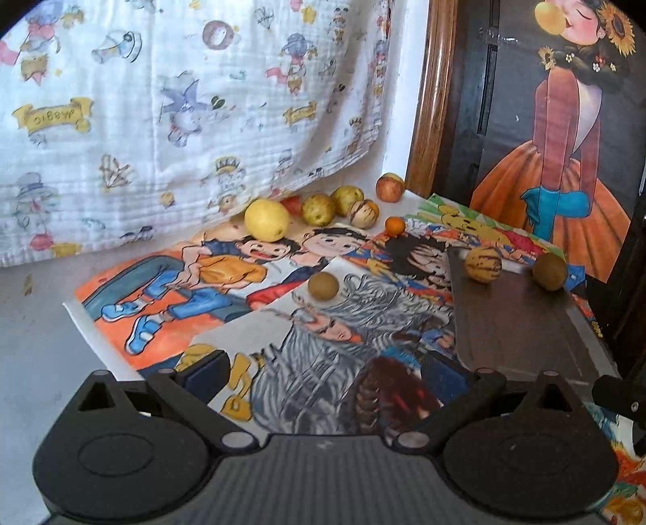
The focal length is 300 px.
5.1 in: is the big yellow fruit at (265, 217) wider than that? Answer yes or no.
No
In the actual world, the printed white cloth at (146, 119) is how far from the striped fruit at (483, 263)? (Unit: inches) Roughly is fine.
16 in
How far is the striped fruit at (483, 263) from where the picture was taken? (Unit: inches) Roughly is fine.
13 in
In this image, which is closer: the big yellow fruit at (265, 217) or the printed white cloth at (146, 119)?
The printed white cloth
